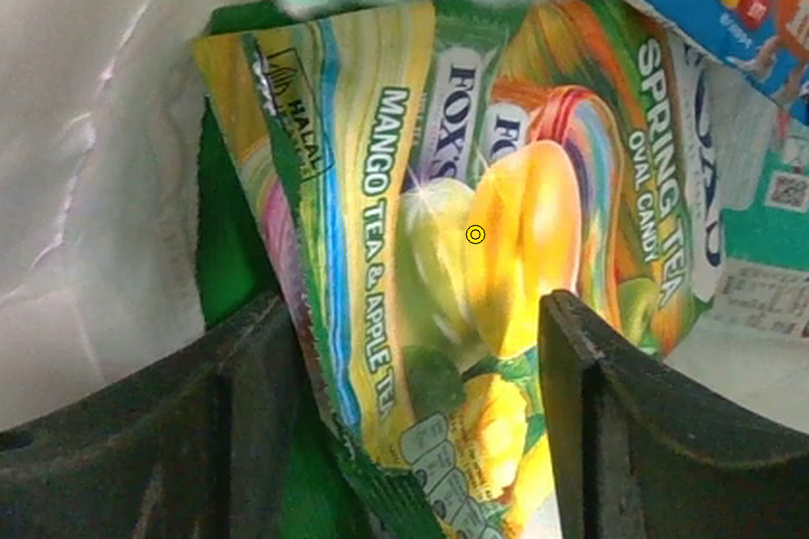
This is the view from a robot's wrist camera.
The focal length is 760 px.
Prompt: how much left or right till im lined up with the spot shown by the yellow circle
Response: Should be 0.8 cm to the right.

